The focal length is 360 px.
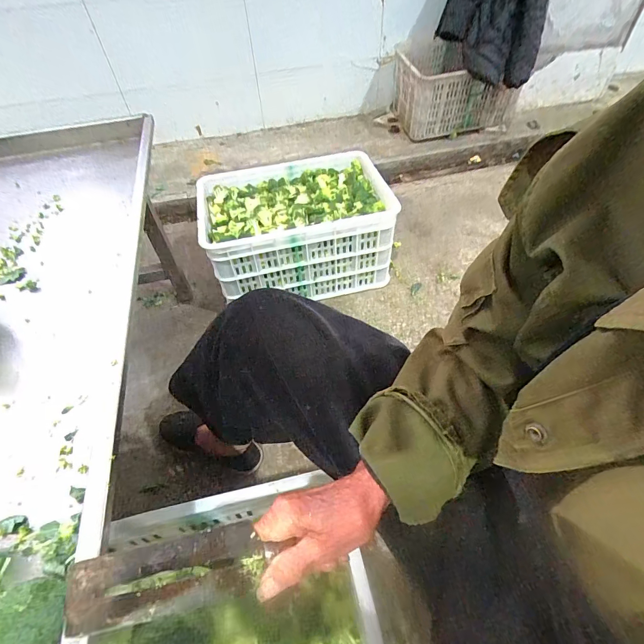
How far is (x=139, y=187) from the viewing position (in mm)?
750

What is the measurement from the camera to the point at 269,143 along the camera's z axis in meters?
1.657

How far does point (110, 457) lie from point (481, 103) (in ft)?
6.011

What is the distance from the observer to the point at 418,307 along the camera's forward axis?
1.076m

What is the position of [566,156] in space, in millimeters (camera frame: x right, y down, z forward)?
(155, -105, 230)

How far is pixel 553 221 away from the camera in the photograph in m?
0.237

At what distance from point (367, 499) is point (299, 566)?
0.077m

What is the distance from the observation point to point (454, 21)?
1347 millimetres

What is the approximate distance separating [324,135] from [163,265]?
45.73 inches

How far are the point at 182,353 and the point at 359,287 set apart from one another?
542 millimetres

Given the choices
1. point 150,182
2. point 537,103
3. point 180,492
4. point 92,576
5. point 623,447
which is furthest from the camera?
point 537,103

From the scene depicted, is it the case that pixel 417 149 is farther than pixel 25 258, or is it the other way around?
pixel 417 149

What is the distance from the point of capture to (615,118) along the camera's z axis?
212mm

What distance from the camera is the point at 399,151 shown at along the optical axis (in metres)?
1.678

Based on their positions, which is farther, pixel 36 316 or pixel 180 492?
pixel 180 492

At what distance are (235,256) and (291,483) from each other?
0.576m

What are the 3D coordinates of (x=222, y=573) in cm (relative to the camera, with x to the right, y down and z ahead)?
(-8.4, 21.1, 30.5)

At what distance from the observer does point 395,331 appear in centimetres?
101.9

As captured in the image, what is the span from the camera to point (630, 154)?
0.211 meters

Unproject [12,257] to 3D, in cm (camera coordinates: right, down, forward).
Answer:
(-54.6, -11.4, 64.1)

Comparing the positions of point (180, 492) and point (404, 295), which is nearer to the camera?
point (180, 492)

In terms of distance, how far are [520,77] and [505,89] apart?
65 millimetres

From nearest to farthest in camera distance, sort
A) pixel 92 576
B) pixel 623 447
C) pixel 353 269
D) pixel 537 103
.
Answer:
pixel 623 447 < pixel 92 576 < pixel 353 269 < pixel 537 103
